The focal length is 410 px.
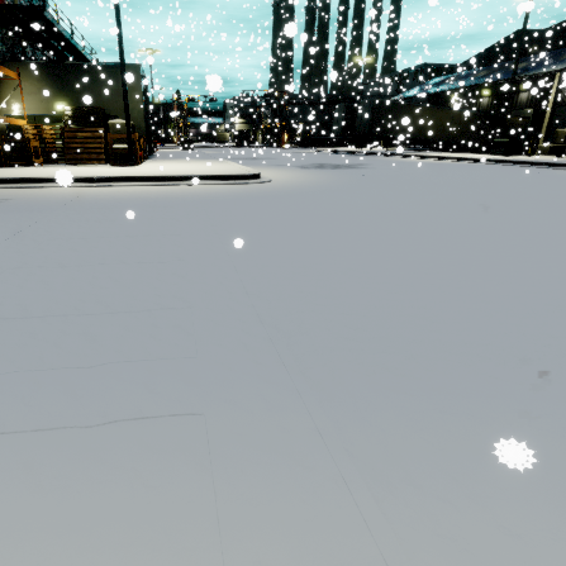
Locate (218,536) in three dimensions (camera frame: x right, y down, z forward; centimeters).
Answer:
(-23, 87, 133)

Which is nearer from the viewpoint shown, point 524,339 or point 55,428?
point 55,428

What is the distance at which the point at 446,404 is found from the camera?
2.17 meters

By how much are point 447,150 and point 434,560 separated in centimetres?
4895

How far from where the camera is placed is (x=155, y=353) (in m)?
2.49

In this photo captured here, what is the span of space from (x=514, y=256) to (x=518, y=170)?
17703mm

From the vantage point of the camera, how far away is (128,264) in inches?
170

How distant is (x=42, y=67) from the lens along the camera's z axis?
68.6 feet

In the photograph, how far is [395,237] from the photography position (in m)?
5.93

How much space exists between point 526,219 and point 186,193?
7443 millimetres

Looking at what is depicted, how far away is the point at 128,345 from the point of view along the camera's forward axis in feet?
8.44

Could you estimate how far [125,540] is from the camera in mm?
1290

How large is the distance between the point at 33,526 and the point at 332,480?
3.66 feet

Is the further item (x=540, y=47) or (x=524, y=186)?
(x=540, y=47)

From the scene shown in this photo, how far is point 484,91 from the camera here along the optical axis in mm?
45087

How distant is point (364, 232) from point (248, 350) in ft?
13.4

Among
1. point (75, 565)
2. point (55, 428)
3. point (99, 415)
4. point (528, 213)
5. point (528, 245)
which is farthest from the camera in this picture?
point (528, 213)

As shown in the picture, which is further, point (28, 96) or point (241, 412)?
point (28, 96)

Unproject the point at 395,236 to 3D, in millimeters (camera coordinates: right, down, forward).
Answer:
(1556, -651, 6011)

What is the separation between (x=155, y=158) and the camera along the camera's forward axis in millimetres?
23878

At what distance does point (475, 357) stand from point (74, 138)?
2296 centimetres

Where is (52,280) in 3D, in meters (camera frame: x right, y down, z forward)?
(-2.26, -0.02, 3.74)

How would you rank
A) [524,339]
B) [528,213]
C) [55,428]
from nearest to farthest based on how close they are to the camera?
[55,428]
[524,339]
[528,213]
